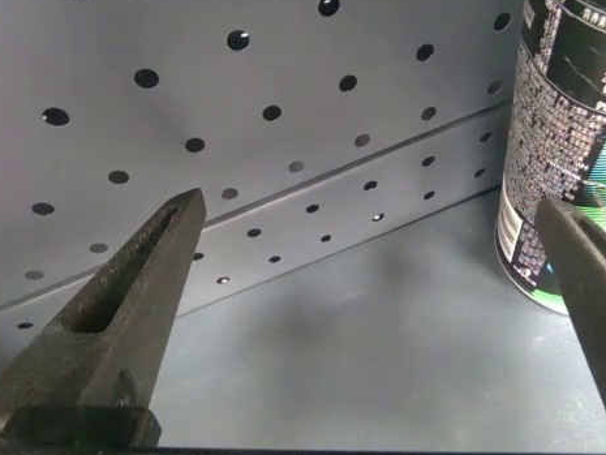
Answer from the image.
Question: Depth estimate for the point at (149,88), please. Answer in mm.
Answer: 117 millimetres

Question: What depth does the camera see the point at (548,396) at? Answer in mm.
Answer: 153 millimetres

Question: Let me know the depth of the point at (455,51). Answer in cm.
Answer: 13.0 centimetres

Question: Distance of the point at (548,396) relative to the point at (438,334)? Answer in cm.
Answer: 4.6 centimetres

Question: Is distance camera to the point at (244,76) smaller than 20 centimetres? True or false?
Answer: True

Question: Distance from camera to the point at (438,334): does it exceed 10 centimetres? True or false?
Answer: True

